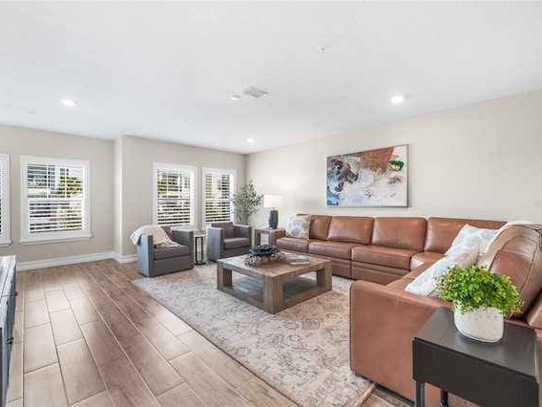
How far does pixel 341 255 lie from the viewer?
419 centimetres

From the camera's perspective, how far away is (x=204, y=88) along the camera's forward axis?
9.85 ft

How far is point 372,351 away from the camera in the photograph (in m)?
1.69

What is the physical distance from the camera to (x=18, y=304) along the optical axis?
9.91 feet

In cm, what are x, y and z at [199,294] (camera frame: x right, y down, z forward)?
(-94, 119, 335)

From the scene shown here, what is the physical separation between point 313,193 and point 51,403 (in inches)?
192

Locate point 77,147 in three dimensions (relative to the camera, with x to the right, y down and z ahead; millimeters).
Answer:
(-3839, -1108, 5014)

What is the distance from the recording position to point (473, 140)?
12.2 feet

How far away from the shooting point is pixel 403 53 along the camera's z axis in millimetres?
2359

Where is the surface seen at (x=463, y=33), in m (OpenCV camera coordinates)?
(1.54, -1.36, 2.11)

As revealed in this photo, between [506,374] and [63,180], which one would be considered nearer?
[506,374]

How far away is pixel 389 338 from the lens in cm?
159

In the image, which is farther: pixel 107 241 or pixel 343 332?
pixel 107 241

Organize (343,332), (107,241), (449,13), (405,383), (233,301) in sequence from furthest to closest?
1. (107,241)
2. (233,301)
3. (343,332)
4. (449,13)
5. (405,383)

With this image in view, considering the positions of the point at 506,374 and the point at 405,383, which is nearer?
the point at 506,374

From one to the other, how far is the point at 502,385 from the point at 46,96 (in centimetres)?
467

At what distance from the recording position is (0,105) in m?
3.38

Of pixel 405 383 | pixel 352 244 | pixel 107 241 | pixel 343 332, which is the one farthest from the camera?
pixel 107 241

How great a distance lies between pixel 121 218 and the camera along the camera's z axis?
504 centimetres

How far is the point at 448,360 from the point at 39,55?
365 cm

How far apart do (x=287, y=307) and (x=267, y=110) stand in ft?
8.80

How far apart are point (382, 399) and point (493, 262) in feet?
3.47

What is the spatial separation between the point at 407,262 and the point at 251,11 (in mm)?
3387
